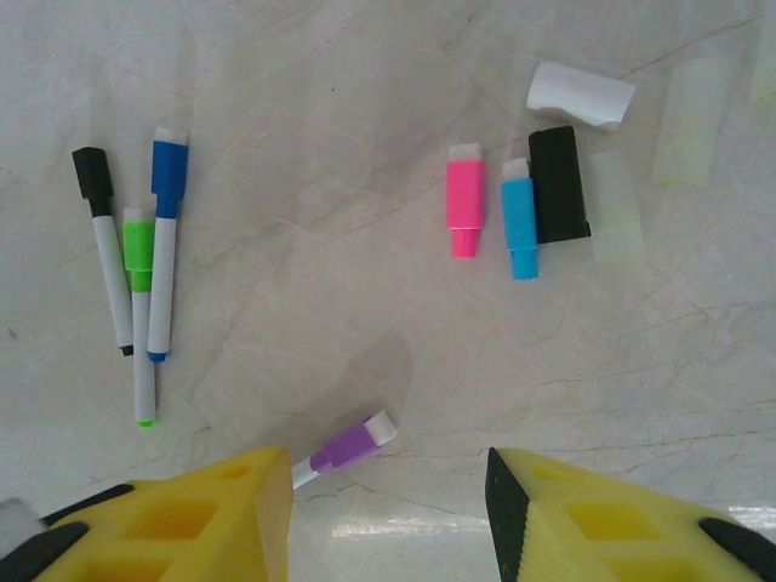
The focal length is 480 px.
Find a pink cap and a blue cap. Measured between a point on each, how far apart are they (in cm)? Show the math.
Pink cap: at (463, 200), depth ~ 17.2 cm
Blue cap: at (519, 224), depth ~ 16.4 cm
Gap across the image ~ 2.0 cm
Depth gap = 17.2 - 16.4 = 0.8 cm
Distance = sqrt(gap across the image**2 + depth gap**2) = sqrt(2.0**2 + 0.8**2) = 2.2 cm
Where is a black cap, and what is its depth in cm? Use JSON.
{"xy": [92, 177], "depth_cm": 23.9}
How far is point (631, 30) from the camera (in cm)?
15.6
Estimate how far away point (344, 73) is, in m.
0.194
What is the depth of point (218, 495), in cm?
7.0
